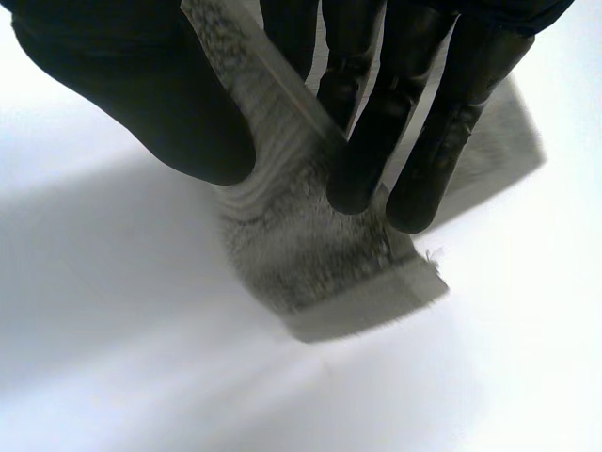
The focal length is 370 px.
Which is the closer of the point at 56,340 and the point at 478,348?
the point at 56,340

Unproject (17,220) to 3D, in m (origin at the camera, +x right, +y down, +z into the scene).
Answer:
(-0.174, -0.001, 0.227)

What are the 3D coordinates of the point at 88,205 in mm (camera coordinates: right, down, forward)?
(-135, -11, 238)

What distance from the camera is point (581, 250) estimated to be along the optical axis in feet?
1.258

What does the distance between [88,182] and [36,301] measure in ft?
0.266

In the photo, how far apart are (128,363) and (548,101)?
46.7 cm

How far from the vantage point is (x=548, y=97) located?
1.294 ft

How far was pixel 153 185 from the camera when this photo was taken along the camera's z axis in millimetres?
249

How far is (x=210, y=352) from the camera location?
0.257m

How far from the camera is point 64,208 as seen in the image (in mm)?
234

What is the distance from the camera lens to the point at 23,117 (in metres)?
0.229

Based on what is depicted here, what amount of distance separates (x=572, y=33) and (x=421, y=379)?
415 millimetres

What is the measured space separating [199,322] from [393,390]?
169mm

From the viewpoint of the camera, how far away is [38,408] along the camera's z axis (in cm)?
22.8

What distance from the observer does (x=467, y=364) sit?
32.6 centimetres

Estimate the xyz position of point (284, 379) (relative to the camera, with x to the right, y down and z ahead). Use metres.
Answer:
(-0.010, 0.115, 0.273)

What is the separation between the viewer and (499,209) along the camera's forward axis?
0.353 m

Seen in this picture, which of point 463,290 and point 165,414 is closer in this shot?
point 165,414

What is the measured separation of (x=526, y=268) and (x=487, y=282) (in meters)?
0.050
